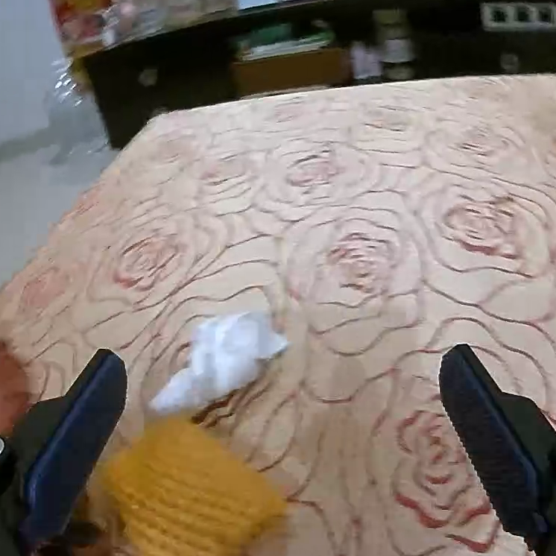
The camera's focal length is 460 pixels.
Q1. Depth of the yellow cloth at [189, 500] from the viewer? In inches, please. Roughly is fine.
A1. 7 inches

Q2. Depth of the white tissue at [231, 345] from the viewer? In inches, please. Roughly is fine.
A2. 9 inches

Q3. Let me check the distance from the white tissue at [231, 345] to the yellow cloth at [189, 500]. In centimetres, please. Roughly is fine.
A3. 8 centimetres

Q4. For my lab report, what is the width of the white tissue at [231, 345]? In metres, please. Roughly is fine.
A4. 0.03 metres

